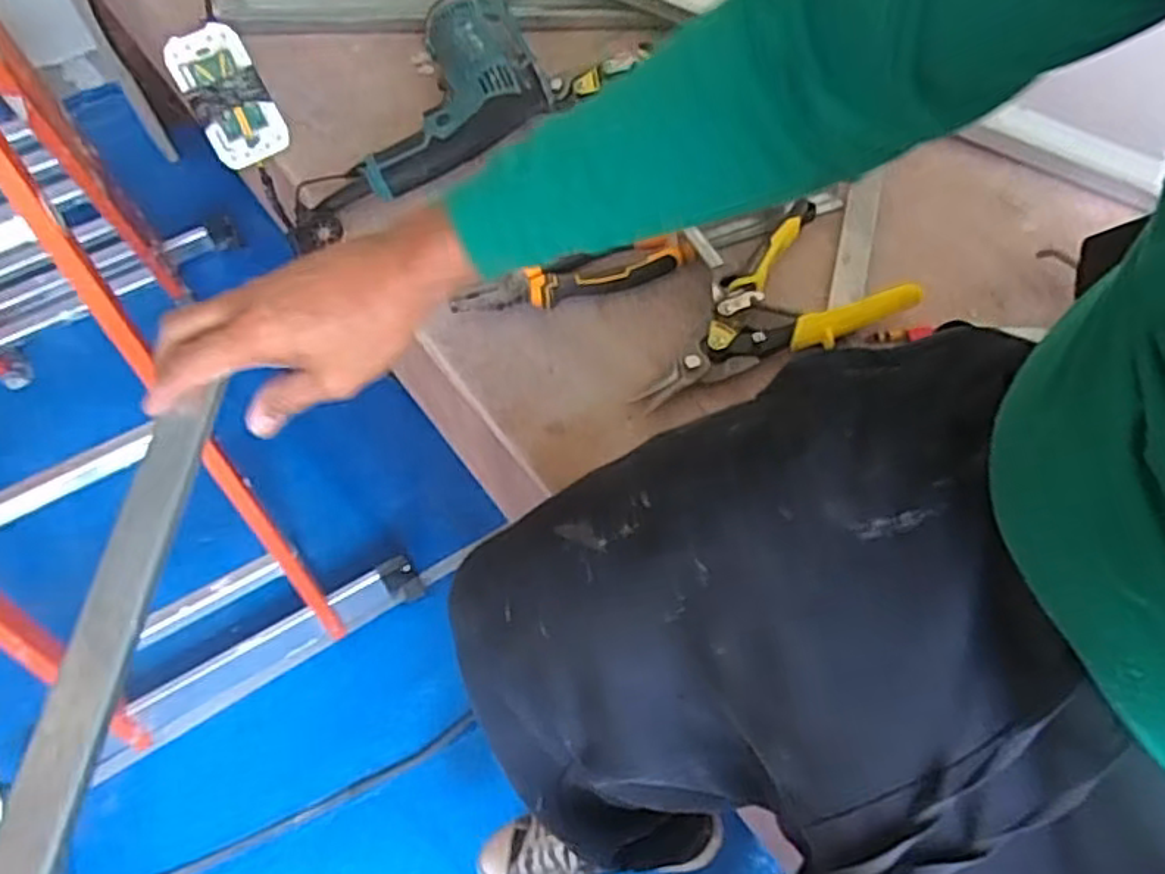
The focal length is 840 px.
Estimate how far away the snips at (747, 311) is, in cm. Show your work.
Edge pixels: (648, 410), (910, 283)
Actual size ≈ 23.1 cm
Size in the image = √((910 − 648)² + (410 − 283)²) = 291 px
Distance from the camera = focal length × actual size ÷ size in the image = 840 × 23.1 ÷ 291 = 66.7 cm
